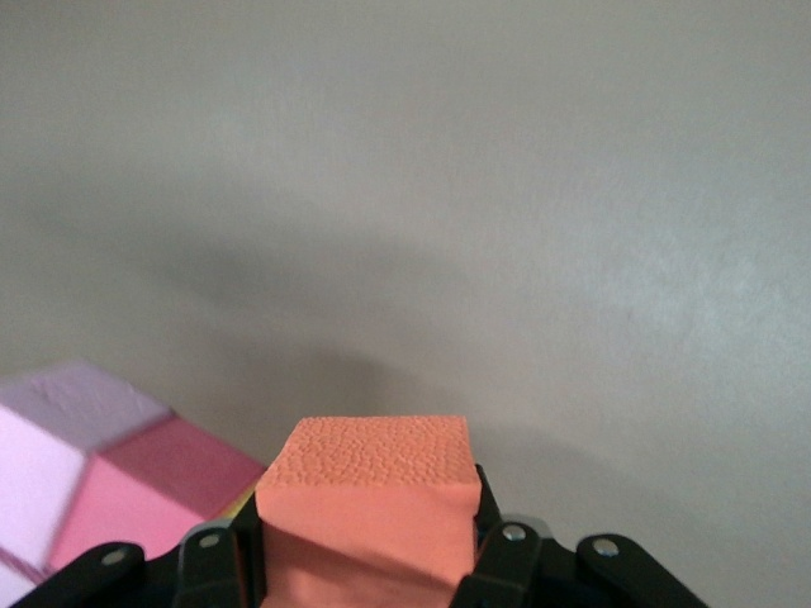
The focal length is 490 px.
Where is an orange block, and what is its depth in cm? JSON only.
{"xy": [368, 500], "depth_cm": 12.3}
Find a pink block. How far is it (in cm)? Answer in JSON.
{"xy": [161, 481], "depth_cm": 22.5}
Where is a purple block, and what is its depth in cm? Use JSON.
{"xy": [63, 412], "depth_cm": 23.3}
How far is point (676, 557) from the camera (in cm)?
23.9
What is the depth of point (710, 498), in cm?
23.5
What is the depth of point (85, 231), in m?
0.266
